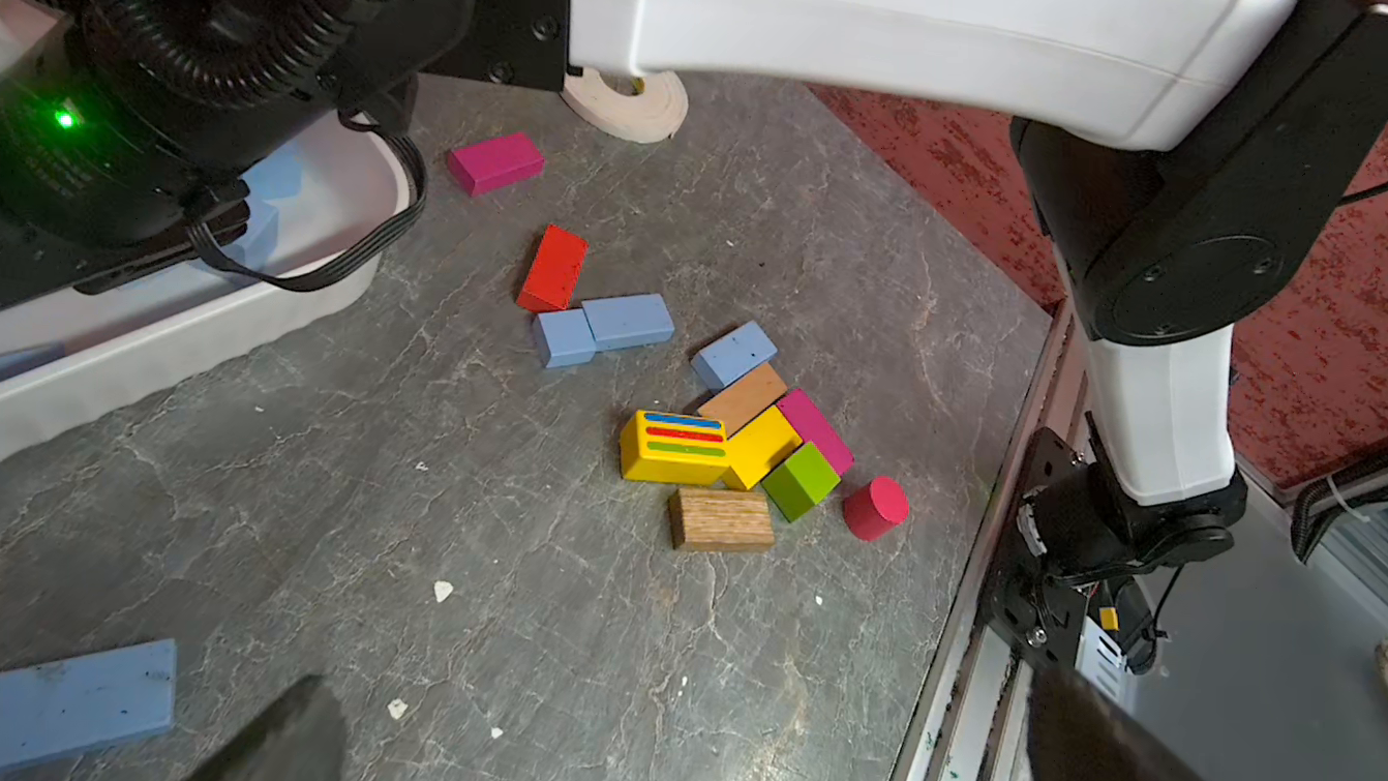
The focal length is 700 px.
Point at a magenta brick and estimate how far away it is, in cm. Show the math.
Position in the image: (498, 161)
Opposite edges: (453, 175), (539, 152)
Apparent size = √((539 − 453)² + (175 − 152)²) = 89 px
Actual size ≈ 6.2 cm
Distance from the camera = focal length × actual size / apparent size = 700 × 6.2 / 89 = 48.8 cm
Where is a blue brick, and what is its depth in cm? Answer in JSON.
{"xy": [745, 347], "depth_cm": 48.2}
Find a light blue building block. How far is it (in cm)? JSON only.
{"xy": [63, 709], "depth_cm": 24.3}
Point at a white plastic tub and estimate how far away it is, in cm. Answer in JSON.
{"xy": [180, 321], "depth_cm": 27.8}
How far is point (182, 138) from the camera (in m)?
0.18
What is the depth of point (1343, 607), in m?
0.65
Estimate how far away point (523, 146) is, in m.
0.50
